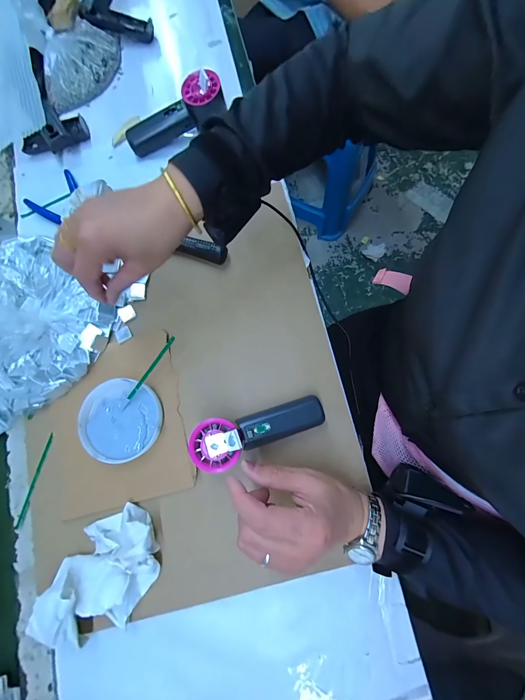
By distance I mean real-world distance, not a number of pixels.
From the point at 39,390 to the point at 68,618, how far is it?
0.818ft

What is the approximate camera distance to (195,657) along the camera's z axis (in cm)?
32.6

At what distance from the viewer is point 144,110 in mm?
460

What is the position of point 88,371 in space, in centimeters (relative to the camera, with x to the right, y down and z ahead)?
(-23.2, 2.8, 38.2)

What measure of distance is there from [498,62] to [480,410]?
22.0 centimetres

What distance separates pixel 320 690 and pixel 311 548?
231mm

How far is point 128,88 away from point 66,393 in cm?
50.7

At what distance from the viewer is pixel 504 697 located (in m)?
0.46

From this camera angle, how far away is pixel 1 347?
0.36 m

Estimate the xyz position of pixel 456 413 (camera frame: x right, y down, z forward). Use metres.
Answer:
(0.155, 0.051, 0.228)

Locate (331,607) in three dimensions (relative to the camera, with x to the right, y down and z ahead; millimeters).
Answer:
(79, 295, 328)

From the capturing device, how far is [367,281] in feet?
3.74

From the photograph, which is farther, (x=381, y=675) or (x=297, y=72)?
(x=381, y=675)

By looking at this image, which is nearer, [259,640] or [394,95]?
[394,95]

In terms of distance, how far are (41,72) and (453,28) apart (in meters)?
0.63

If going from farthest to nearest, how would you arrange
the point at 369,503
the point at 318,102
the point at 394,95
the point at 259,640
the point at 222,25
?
the point at 222,25 > the point at 259,640 > the point at 369,503 > the point at 318,102 > the point at 394,95

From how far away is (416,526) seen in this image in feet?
0.93

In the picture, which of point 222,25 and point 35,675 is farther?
point 222,25

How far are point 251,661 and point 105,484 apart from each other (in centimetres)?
25.9

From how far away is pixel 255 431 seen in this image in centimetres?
33.1

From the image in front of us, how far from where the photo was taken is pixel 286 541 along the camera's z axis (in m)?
0.23

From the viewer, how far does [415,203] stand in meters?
1.19

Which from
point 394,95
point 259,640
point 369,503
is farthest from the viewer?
point 259,640
